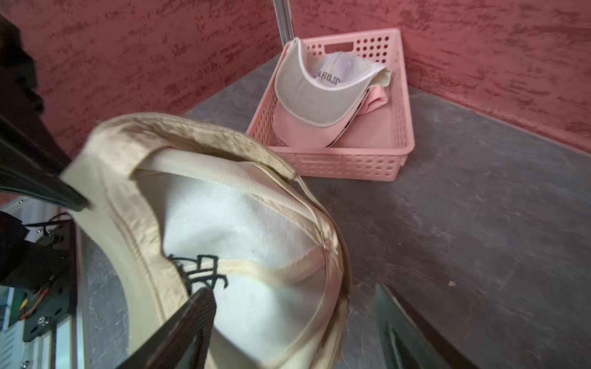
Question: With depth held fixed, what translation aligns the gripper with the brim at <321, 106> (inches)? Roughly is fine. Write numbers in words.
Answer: right two inches; up one inch

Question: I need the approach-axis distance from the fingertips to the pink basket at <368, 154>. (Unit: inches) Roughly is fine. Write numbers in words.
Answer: eight inches

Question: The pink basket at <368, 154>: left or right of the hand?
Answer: right

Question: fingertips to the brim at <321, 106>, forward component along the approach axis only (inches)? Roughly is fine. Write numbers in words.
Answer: fourteen inches

